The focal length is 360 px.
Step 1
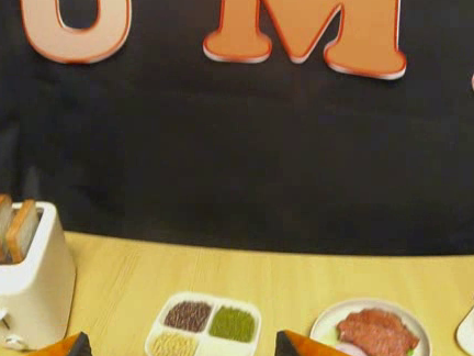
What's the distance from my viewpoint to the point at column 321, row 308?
approximately 56.2cm
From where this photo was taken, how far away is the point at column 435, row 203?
approximately 70.8cm
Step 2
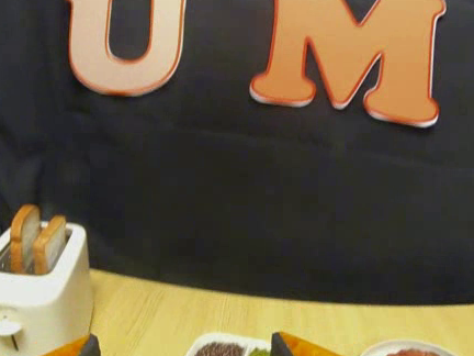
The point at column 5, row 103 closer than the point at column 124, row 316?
no
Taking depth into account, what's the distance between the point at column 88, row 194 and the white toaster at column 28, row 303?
approximately 50.4cm
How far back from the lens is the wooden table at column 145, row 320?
approximately 52.2cm
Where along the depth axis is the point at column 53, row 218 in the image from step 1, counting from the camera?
approximately 47.7cm
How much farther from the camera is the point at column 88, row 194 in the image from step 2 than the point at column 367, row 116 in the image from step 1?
14.2cm
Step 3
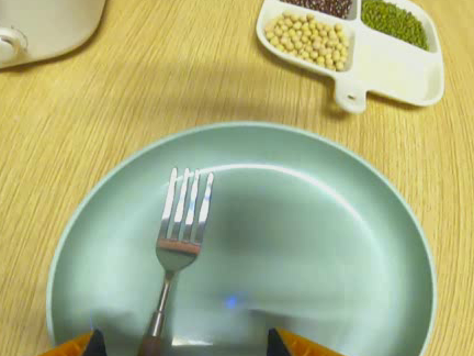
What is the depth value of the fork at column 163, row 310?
approximately 16.5cm
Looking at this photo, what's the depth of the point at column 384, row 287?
approximately 18.7cm
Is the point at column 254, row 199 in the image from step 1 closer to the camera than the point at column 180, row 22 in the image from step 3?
no
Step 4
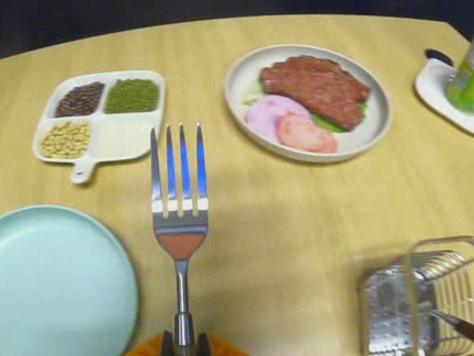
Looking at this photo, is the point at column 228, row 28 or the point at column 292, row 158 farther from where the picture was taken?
the point at column 228, row 28
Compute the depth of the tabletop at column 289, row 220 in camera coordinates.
approximately 34.4cm
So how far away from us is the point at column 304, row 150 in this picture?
approximately 37.6cm
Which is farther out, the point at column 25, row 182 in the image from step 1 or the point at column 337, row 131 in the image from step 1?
the point at column 25, row 182 in the image from step 1
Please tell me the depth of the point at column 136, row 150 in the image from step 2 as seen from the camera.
approximately 71.1cm
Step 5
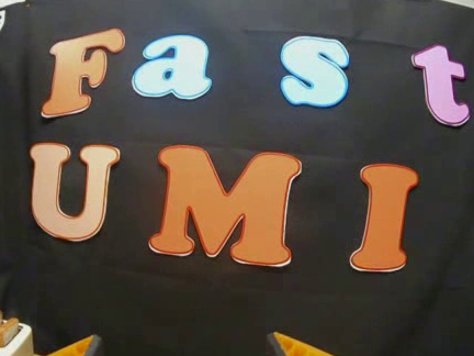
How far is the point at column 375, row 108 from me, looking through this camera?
approximately 86.9cm
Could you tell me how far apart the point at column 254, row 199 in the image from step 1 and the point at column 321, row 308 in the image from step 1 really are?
approximately 29.7cm
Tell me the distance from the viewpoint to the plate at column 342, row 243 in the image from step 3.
approximately 19.8cm
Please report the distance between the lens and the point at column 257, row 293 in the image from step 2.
approximately 76.3cm
